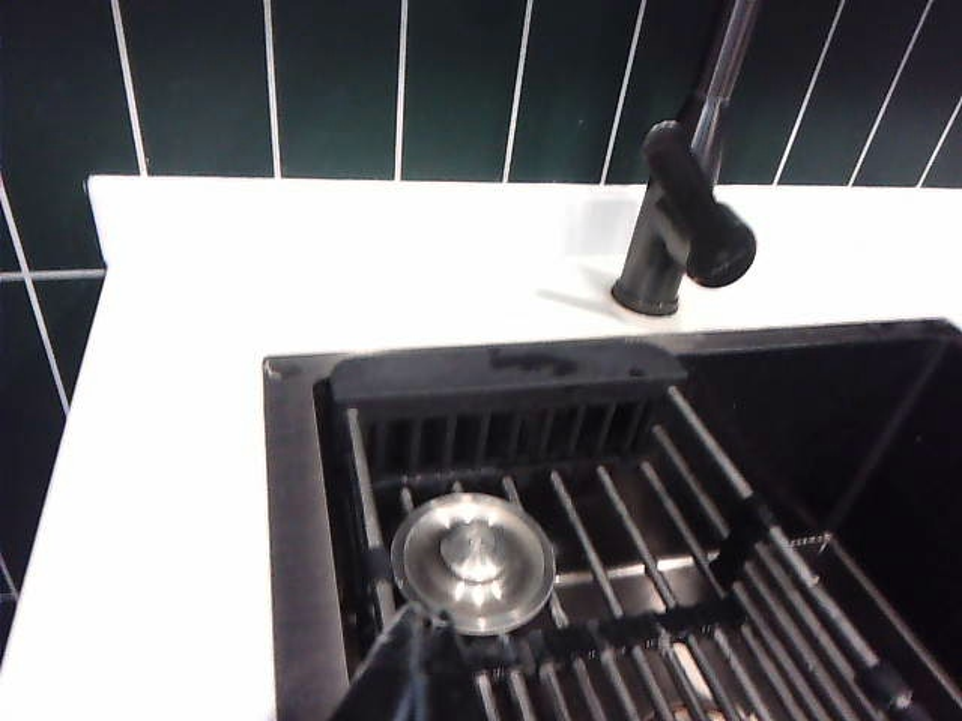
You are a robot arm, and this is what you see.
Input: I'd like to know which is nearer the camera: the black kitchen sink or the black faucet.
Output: the black kitchen sink
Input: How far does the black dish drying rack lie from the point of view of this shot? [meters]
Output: 0.385 m
